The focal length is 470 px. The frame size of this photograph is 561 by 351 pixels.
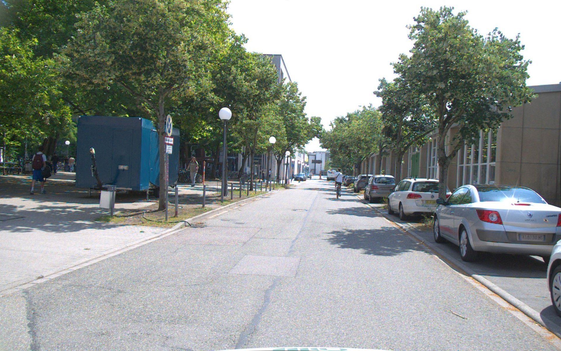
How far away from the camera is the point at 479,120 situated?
43.5ft

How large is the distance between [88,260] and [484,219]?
6.83 m

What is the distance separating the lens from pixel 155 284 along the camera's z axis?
6469 mm

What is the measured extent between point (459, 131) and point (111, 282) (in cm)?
1119

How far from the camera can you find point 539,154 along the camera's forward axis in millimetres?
17522

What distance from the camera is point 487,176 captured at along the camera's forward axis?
67.0 ft

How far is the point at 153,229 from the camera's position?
12221mm

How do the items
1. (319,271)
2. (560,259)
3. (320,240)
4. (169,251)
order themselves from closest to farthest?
(560,259) < (319,271) < (169,251) < (320,240)

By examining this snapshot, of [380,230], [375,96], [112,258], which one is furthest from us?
[375,96]

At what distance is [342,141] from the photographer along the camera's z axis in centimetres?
4752

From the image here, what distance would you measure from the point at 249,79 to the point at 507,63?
12350 millimetres

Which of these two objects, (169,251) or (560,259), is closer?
(560,259)

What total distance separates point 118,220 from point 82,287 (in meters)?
7.23

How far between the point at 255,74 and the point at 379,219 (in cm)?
909

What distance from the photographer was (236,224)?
47.3 ft

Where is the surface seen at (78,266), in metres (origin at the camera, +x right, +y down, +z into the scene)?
(-3.34, 1.45, 7.65)

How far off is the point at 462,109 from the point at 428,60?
159 cm

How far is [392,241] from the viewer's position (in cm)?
1162

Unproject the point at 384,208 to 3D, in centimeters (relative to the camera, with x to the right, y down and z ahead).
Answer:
(485, 168, 2289)

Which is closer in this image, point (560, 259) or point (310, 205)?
point (560, 259)

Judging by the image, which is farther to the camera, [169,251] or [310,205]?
[310,205]

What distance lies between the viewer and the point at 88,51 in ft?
42.3

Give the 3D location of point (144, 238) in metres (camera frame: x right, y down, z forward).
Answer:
(-3.21, 1.42, 10.78)
